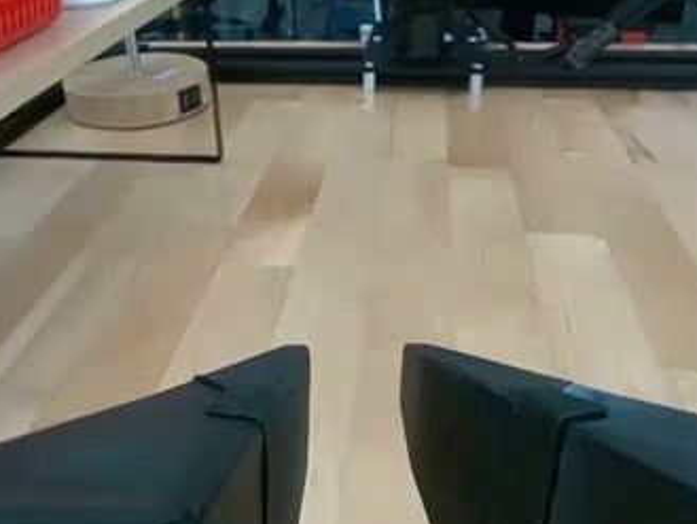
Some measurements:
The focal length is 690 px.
> how far away is the point at 450,115 from the camera in this shot
In m, please. Answer in a sentence.
The camera is 0.725m from the point at 450,115.
> i need the depth for the point at 407,143
In m, please. Tell me briefly.
Roughly 0.668m.
> What's the distance from my viewpoint to the point at 568,363? In m, please. Tell me briefly.
0.378m.
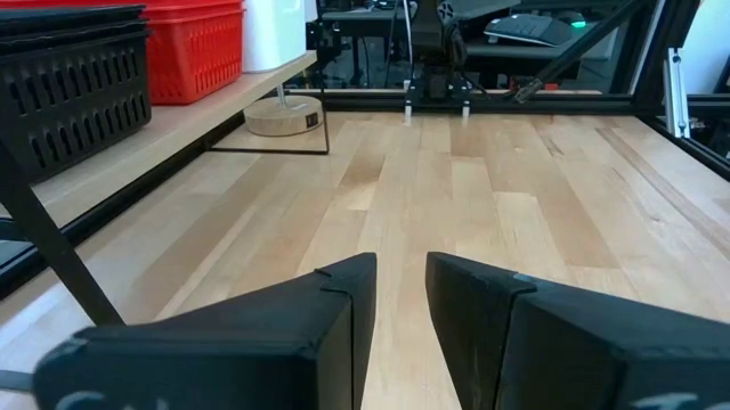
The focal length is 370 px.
> how far away is the point at 553,124 from the camera in this shot
In m, please. Answer in a sentence.
The camera is 0.742m from the point at 553,124.
> i need the depth for the point at 121,72
In m, please. Tell me briefly.
Roughly 0.207m.
> What's the distance from my viewpoint to the point at 63,240? In m, please. Tell me briefly.
0.176m.
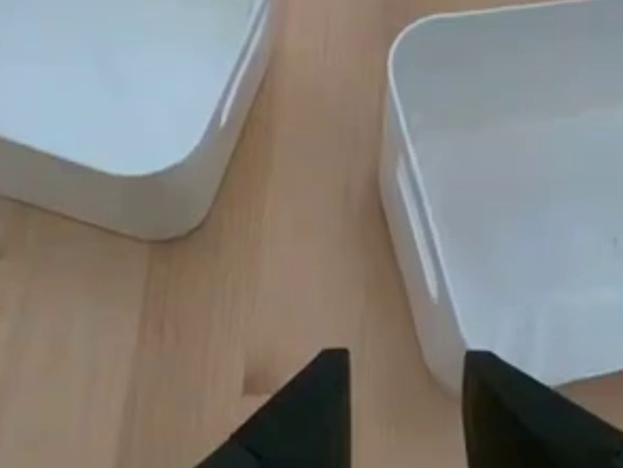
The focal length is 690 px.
> how far away is the point at 583,45 from the camera in this shot
In m, please. Answer in a sentence.
The camera is 0.308m from the point at 583,45.
> i need the depth for the point at 479,328
In m, please. Tell me briefly.
Roughly 0.292m.
> What's the distance from my viewpoint to the point at 66,266? In m, please. Tell me briefly.
0.293m.
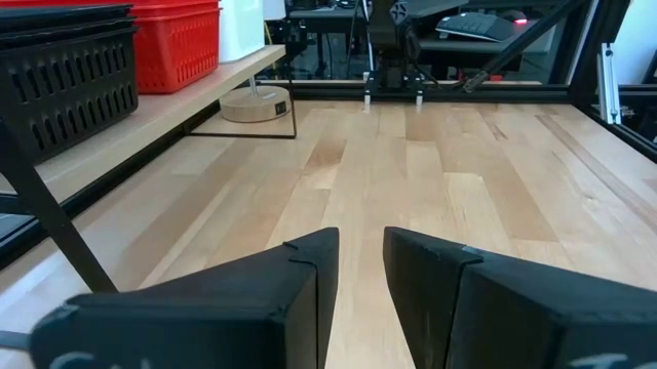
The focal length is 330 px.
> how far away is the point at 366,282 from the camera in this shot
In m, please. Answer in a sentence.
The camera is 0.318m from the point at 366,282.
> i need the depth for the point at 455,30
In m, please. Tell me briefly.
Roughly 1.036m.
> What's the distance from my viewpoint to the point at 376,338? In m, please. Tell me briefly.
0.262m.
